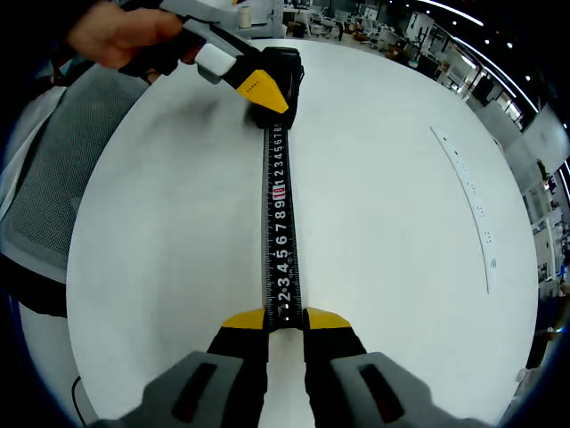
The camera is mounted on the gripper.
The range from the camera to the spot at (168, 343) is 108 millimetres.
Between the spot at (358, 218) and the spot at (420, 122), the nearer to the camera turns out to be the spot at (358, 218).
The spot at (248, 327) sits 82 millimetres from the camera.
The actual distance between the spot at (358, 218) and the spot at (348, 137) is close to 106 millimetres.
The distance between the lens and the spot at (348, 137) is 202 millimetres.
